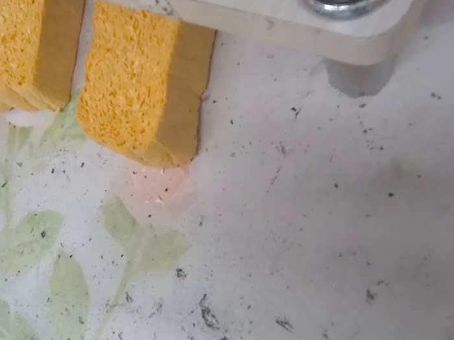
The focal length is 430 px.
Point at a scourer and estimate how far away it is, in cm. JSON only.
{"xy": [147, 74], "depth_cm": 18.7}
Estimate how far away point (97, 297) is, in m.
0.219
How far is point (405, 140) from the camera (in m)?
0.168
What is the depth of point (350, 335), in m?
0.168
